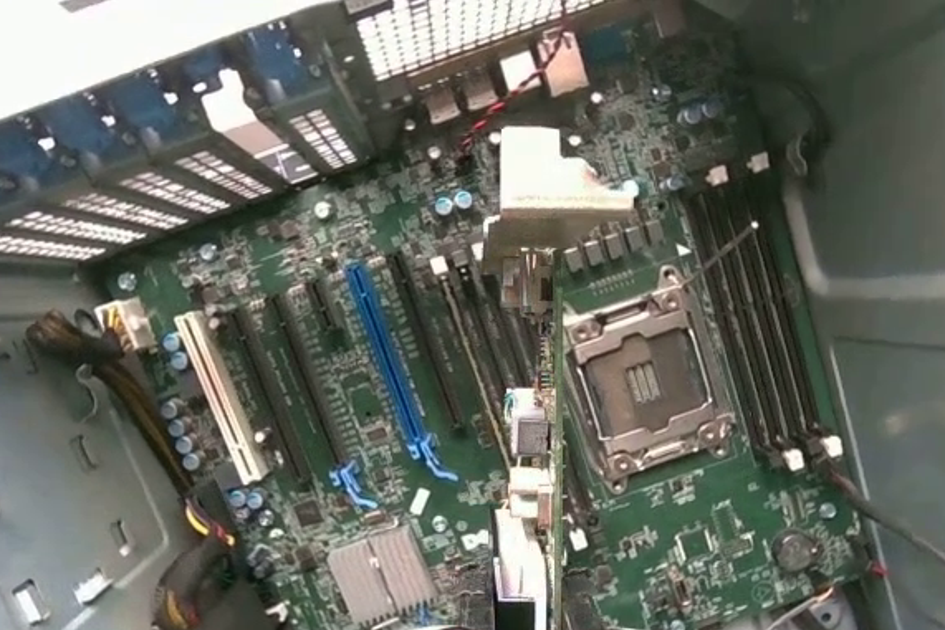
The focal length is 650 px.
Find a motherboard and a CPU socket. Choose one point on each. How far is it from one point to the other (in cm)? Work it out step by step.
Motherboard: at (376, 384), depth ≈ 32.3 cm
CPU socket: at (644, 367), depth ≈ 32.6 cm
Gap in the image plane ≈ 13.4 cm
Depth gap = 32.6 - 32.3 = 0.3 cm
Total distance = √(gap in the image plane² + depth gap²) = √(13.4² + 0.3²) = 13.4 cm
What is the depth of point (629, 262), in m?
0.319
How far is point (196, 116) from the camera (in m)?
0.200
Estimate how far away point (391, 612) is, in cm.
33.2
